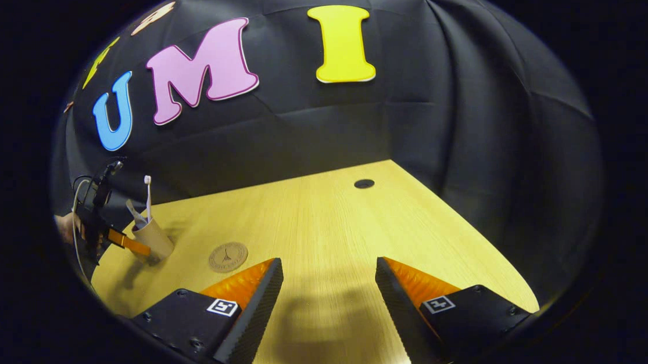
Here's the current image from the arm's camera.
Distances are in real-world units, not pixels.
What distance is there between pixel (414,172) and pixel (360,217)?
=> 0.361 meters
Check whether the distance from the camera to pixel (394,254) is below 0.6 meters.
=> Yes
Say whether pixel (414,172) sits closer to the lens than pixel (360,217) does.
=> No
Pixel (382,130) — depth?
=> 0.521 meters
Of the two, pixel (458,261) and pixel (330,321), which is closest to the camera?
=> Pixel (330,321)
Could you estimate how far pixel (382,50) is from the camera?
=> 0.378 meters
